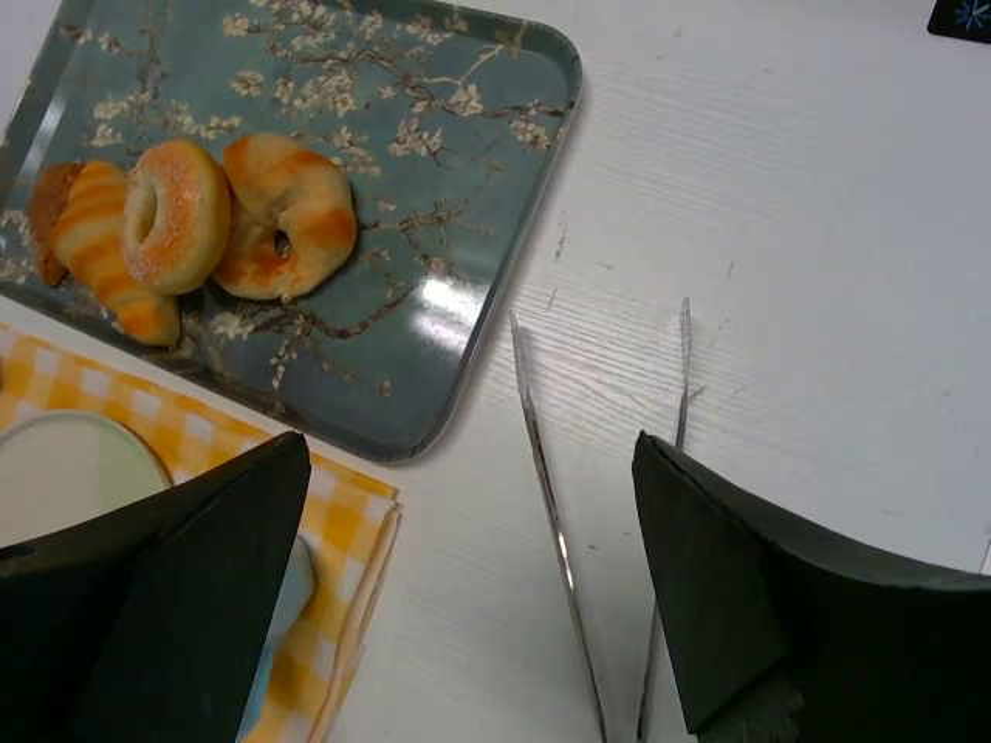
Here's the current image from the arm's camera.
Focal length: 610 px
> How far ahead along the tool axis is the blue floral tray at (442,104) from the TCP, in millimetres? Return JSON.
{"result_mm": 333}
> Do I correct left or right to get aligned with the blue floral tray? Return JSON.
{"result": "left"}
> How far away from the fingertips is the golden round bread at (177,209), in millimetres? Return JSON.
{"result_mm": 307}
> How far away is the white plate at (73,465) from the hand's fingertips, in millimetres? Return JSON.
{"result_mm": 422}
